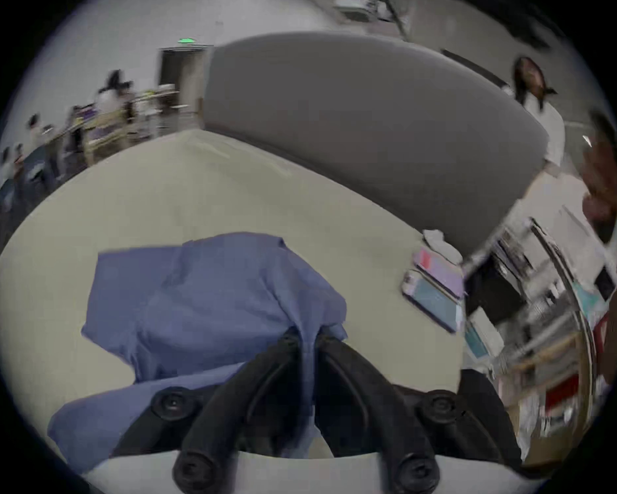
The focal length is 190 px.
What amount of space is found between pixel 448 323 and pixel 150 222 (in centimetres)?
62.9

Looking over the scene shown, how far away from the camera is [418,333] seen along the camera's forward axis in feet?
0.861

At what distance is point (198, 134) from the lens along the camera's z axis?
2.329 ft

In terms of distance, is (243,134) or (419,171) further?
(243,134)

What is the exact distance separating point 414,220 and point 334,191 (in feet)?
0.825

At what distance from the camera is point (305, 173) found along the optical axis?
57.0 cm

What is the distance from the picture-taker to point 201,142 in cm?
63.2

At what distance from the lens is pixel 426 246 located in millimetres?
442

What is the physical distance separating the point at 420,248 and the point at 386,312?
236 mm

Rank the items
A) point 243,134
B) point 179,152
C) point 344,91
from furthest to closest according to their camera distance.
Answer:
point 243,134, point 179,152, point 344,91

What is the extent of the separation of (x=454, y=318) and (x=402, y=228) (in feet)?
0.893

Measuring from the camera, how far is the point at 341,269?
324 mm

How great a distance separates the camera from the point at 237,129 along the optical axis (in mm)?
681

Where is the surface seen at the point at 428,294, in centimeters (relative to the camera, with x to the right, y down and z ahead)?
(23.6, 9.5, 31.5)

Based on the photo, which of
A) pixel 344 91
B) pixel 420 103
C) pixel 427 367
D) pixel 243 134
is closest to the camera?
pixel 427 367

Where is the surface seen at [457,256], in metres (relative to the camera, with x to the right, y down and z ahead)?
(0.411, 0.024, 0.413)

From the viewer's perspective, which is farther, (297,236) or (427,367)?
(297,236)

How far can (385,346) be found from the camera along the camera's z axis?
239 millimetres

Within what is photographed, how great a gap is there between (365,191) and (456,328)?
0.441m

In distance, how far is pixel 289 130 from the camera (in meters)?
0.559

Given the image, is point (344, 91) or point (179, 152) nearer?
point (344, 91)

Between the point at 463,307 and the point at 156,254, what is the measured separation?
23.23 inches

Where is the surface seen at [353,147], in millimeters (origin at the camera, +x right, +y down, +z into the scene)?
(130, -285, 480)
